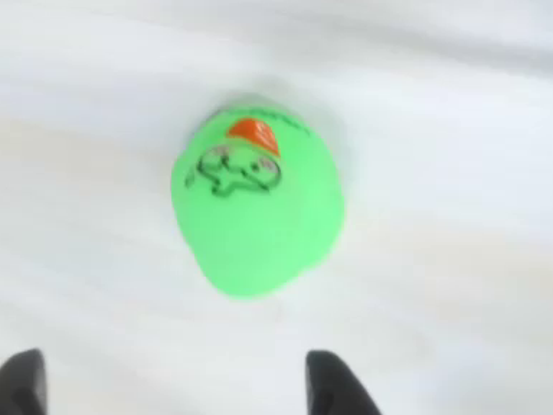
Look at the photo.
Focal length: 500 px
How far off is the point at column 88, row 291 from whoever took this picture, in metres? No need to be exact. Just the number.
Answer:
0.19
Find the depth of the point at column 366, row 41. Give it in metres. No need to be exact. Just the number.
Answer:
0.14
Find the depth of the point at column 169, row 314. Give it in metres. No need to be exact. Just the number.
Answer:
0.18
How far is the point at column 519, row 320 from where the picture was taken, in metres? No need to be exact. Just the number.
Answer:
0.16
Report the depth value at the point at column 501, row 16. Give it in metres. No need to be exact. Just the number.
Answer:
0.13
How much distance separates the camera from the point at column 298, row 104, in metres? No need to be exact. Just the number.
Answer:
0.15
So how far away from us is the point at column 336, row 147 in this picture, in metres? No need to be exact. Just the number.
Answer:
0.15
